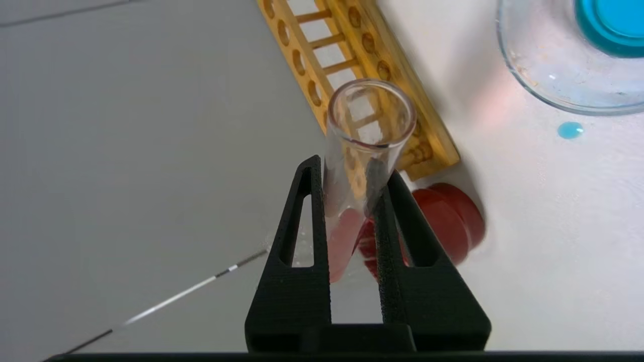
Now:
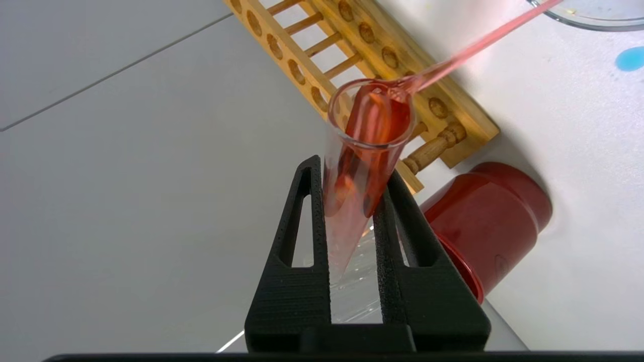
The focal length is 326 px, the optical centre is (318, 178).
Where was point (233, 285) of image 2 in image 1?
[187, 245]
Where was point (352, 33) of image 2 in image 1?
[355, 38]
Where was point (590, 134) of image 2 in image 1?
[527, 180]
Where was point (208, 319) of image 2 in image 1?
[156, 273]
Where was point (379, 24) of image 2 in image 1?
[381, 38]
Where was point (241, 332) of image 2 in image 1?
[186, 291]
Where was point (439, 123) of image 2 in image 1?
[413, 140]
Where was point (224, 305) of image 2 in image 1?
[175, 263]
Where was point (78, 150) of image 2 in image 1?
[48, 77]
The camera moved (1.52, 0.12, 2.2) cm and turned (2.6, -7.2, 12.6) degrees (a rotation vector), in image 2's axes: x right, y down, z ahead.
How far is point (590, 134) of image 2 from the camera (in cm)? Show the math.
Match in image 1: (527, 180)
Lens distortion: small
Without the rotation = (527, 180) rotated by (-2.6, 7.2, -12.6) degrees = (586, 141)
Shift in y = 141 - 134 = 7 px, too small to triangulate
Estimated depth ~ 18.8 cm
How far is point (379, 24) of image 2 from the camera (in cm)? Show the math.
Match in image 1: (381, 38)
Lens distortion: small
Without the rotation = (381, 38) rotated by (-2.6, 7.2, -12.6) degrees = (392, 37)
Shift in x = 392 - 379 = 13 px
Pixels from centre = 392 - 318 = 74 px
Depth = (focal length * move right - pixels from centre * move ahead) / shift = (326 * 1.52 - 74 * 2.2) / 13 = (495.52 - 162.8) / 13 = 332.72 / 13 = 25.6 cm
